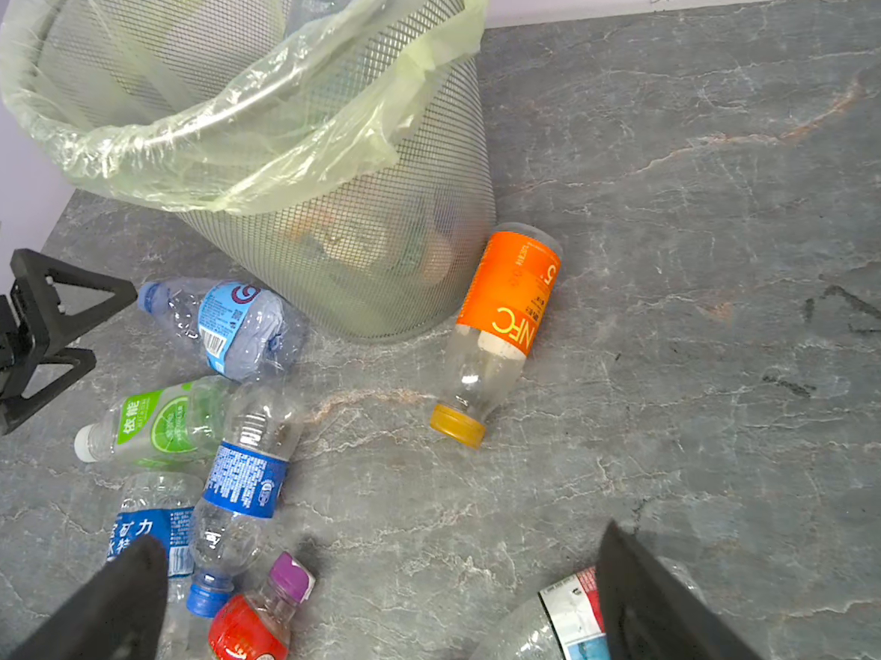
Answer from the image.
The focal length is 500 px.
<question>Need to align with the crushed red-and-white labelled bottle at column 250, row 633: what's my horizontal and vertical correction? (in millimeters) Digits only. Count right and down as positive.</question>
<answer>-85, 264</answer>
<question>Relative to the gripper, how far over to the left or right is the orange bottle at column 504, row 305? (in millimeters) Digits only. Count right as positive.</question>
<answer>94</answer>
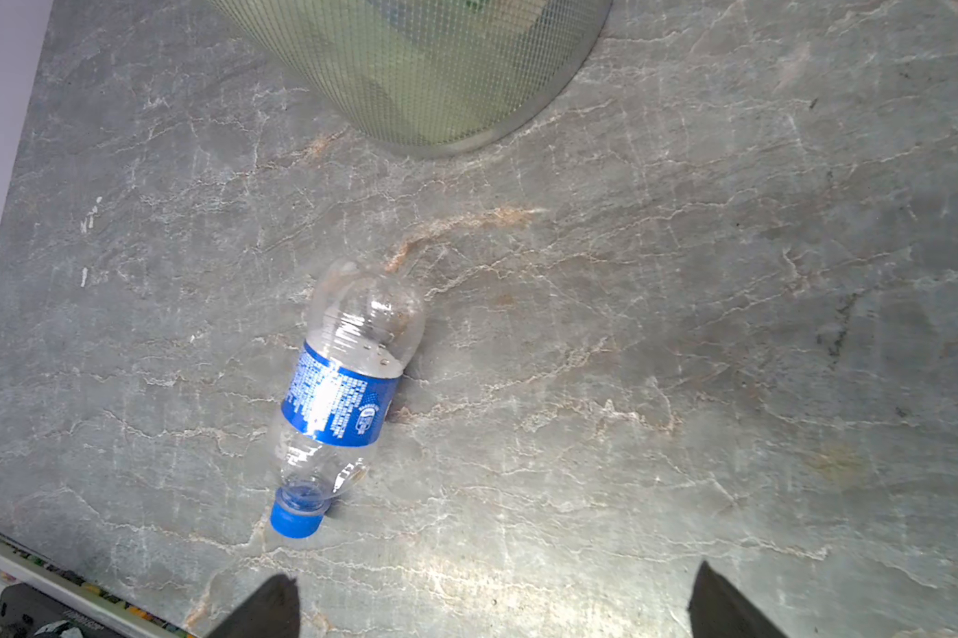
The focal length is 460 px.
<question>Relative to the gripper, how far over to the left or right is the blue label at column 338, row 401? (in millimeters) Digits only. Count right as positive.</question>
<answer>-81</answer>
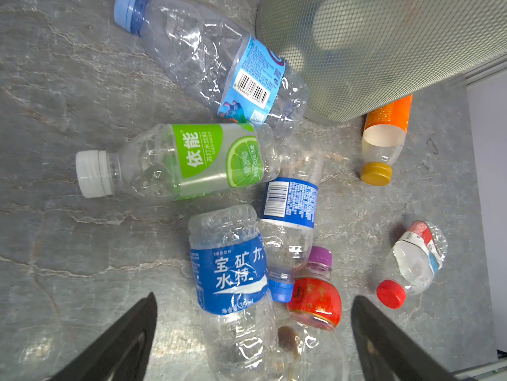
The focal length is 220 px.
<question>Relative to the gripper, how far over to the left or right is the small red-labelled bottle at column 315, row 305? (in millimeters) Digits only. Count right as positive.</question>
<answer>69</answer>
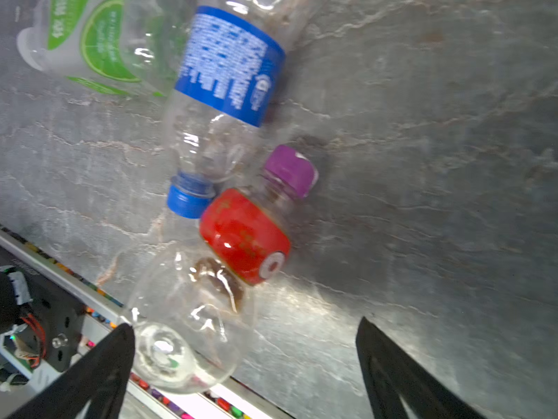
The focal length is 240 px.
<question>Relative to the gripper, how far over to the left or right is the blue label at column 233, row 58? (in millimeters) Digits only. Count right as positive.</question>
<answer>-4</answer>
